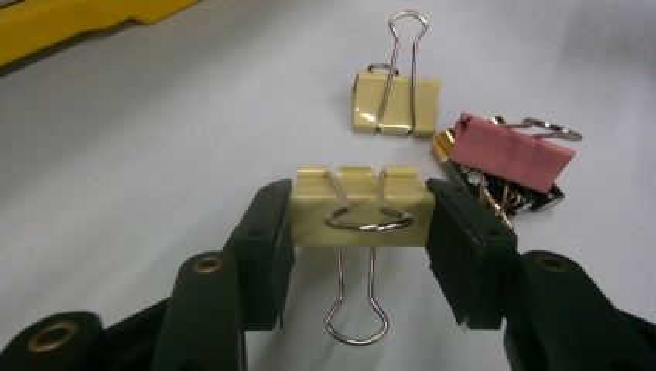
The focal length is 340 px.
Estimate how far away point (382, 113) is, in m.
0.16
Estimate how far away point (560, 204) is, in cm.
16.1
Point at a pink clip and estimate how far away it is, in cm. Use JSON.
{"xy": [495, 150], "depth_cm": 13.5}
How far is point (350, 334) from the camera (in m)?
0.12
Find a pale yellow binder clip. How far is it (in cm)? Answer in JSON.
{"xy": [356, 209], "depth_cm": 9.3}
